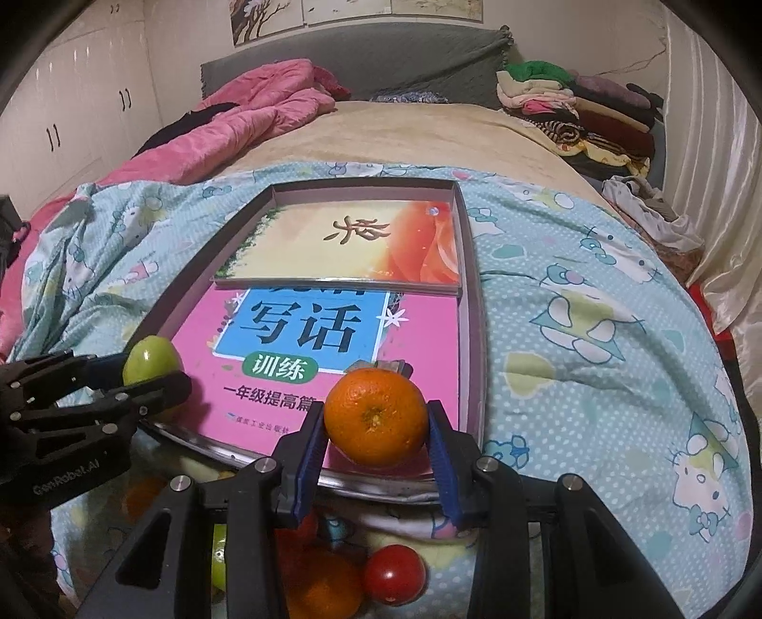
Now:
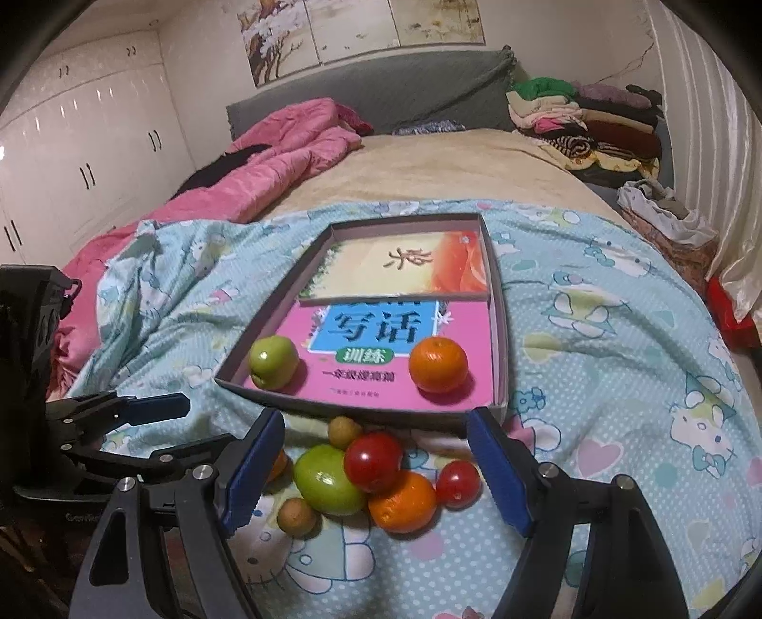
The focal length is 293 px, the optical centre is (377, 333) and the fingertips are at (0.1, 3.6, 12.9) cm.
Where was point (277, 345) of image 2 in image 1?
[155, 347]
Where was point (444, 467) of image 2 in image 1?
[376, 551]
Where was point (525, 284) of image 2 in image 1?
[509, 277]
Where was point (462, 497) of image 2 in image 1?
[397, 599]
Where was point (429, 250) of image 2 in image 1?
[386, 221]
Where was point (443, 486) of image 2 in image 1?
[370, 585]
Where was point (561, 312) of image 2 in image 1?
[556, 322]
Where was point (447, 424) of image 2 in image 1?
[380, 495]
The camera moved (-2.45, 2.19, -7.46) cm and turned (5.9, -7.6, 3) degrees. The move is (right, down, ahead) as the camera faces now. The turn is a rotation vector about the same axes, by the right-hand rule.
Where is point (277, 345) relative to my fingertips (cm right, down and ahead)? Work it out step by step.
Same point in image 1: (155, 347)
Lens distortion: too large to triangulate
Depth ≈ 22.7 cm
Right of the camera ≈ -8.1 cm
Down from the camera ≈ 0.9 cm
From the fingertips = (right, down, depth) - fingertips = (-8.1, 0.9, 22.7) - (0.1, 3.6, 12.9) = (-8.2, -2.7, 9.8) cm
Between the fingers? no
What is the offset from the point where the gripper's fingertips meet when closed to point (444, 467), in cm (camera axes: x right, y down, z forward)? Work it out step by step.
Same point in image 1: (376, 551)
Lens distortion: too large to triangulate
Depth ≈ 17.3 cm
Right of the camera ≈ 4.3 cm
Down from the camera ≈ 8.7 cm
From the fingertips = (right, down, depth) - fingertips = (4.3, 8.7, 17.3) - (0.1, 3.6, 12.9) = (4.2, 5.1, 4.4) cm
Between the fingers? no
